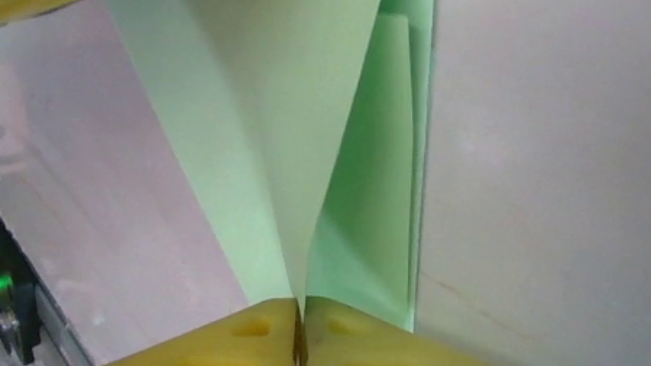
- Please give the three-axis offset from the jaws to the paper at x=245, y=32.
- Left by 0.4 inches, up by 1.5 inches, forward by 1.4 inches.
